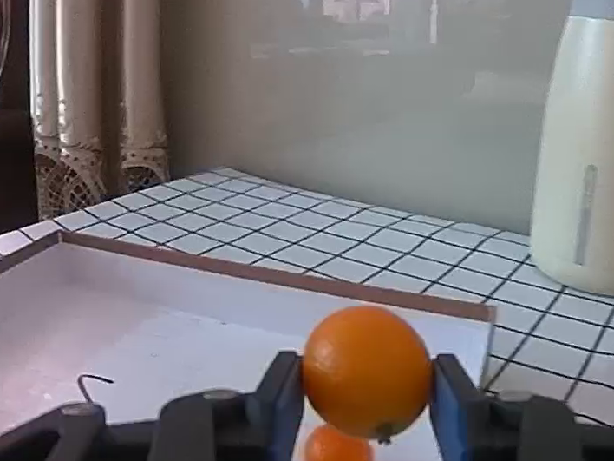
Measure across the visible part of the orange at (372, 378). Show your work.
Physical span: about 3.0 cm
Endpoints: (318, 324), (414, 420)
Span in the image = sqrt((414 - 318)^2 + (420 - 324)^2) = 136 px
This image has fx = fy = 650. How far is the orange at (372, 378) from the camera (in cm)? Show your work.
Depth = focal length * physical span / span in the image = 650 * 3.0 / 136 = 14.3 cm
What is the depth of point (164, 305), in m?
0.446
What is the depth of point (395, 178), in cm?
70.9
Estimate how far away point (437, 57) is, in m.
0.651
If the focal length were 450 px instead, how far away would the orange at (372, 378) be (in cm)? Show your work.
Depth = focal length * physical span / span in the image = 450 * 3.0 / 136 = 9.9 cm
